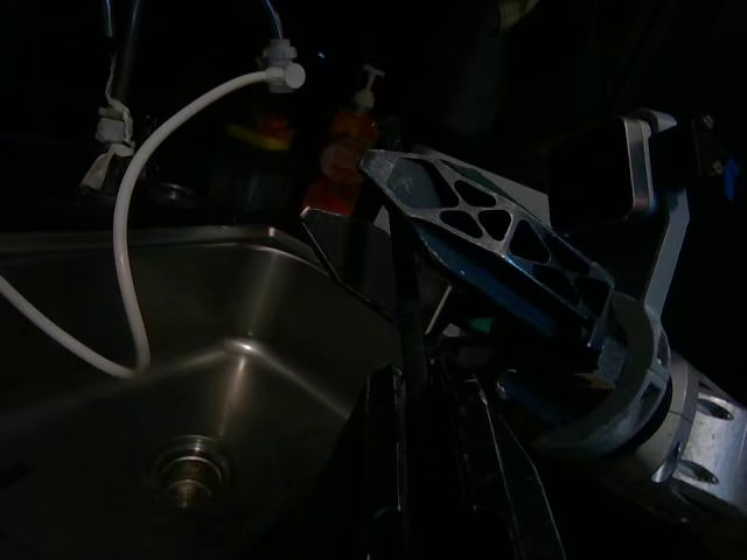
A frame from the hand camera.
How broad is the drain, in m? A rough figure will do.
About 0.08 m
